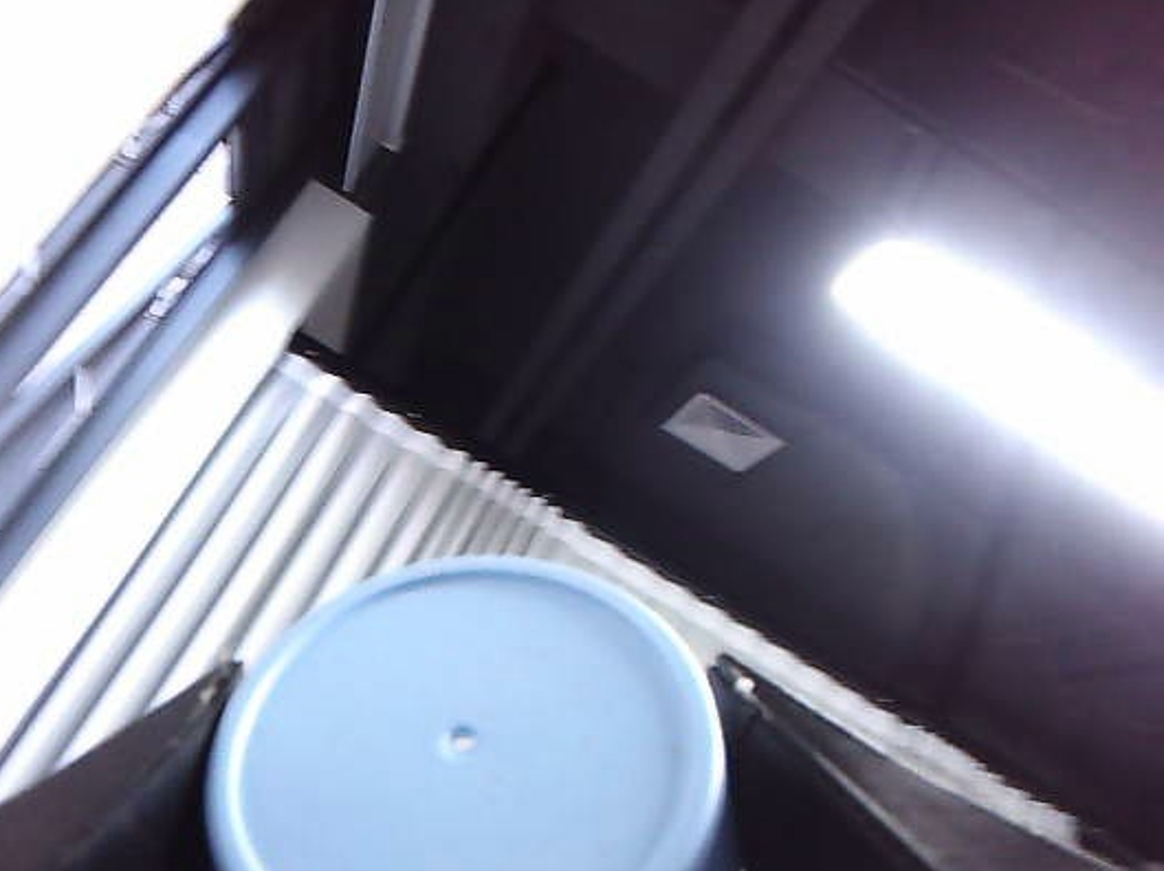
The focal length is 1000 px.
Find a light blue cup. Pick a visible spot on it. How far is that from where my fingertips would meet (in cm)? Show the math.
Where the fingertips would meet: pixel (475, 691), depth ≈ 13.3 cm
Light blue cup: pixel (467, 817), depth ≈ 9.9 cm
Ahead = object depth − fingertip depth = 9.9 − 13.3 = -3.4 cm
Right of the fingertips ≈ -0.1 cm
Down from the fingertips ≈ 0.5 cm
Total distance = √(ahead² + right² + down²) = √((-3.4)² + (-0.1)² + 0.5²) = 3.4 cm
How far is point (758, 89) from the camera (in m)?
2.214
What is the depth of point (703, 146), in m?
2.401
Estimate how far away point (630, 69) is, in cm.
245.1
